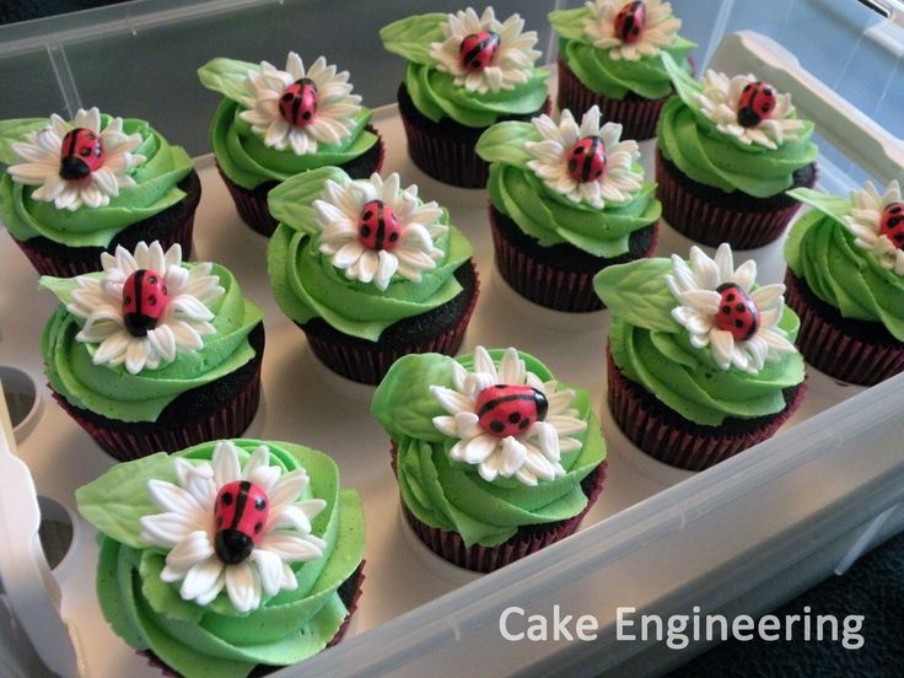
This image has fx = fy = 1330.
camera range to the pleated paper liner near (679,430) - 45.9 centimeters
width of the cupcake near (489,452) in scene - 7.5 centimeters
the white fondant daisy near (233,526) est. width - 5.2 centimeters
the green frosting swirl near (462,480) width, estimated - 7.3 centimeters
